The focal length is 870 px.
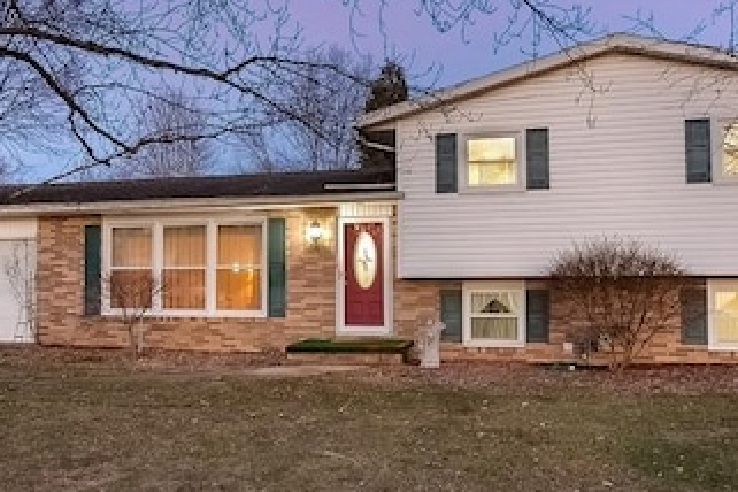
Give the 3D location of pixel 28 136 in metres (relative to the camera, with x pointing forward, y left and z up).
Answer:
(6.47, 2.63, 0.84)

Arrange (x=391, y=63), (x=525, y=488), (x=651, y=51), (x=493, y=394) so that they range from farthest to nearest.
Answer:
(x=651, y=51) > (x=493, y=394) > (x=525, y=488) > (x=391, y=63)

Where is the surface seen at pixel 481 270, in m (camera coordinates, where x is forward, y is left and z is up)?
(14.06, -1.75, -0.37)

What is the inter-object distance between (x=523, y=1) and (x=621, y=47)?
31.0ft

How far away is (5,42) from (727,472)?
20.5 ft

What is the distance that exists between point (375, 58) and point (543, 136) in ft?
32.0

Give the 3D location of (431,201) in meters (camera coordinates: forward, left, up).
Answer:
(14.28, -0.98, 0.74)

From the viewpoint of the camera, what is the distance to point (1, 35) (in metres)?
5.11

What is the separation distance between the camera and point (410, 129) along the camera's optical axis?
47.0 feet

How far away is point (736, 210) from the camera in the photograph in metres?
13.3

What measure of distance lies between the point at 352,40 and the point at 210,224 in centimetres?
1160

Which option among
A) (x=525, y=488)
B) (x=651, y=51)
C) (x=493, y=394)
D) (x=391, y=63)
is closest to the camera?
(x=391, y=63)

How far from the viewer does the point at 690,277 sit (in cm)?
1338

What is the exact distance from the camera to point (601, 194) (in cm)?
1366

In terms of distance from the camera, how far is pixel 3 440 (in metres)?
7.54

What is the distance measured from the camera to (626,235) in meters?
13.5

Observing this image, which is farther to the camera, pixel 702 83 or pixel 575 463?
pixel 702 83

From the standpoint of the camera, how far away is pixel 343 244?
14983 millimetres

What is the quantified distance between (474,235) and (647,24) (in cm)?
929

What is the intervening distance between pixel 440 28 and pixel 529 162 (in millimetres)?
9715

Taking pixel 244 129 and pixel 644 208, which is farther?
pixel 644 208

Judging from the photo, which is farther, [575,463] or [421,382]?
[421,382]

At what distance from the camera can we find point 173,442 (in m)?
7.57
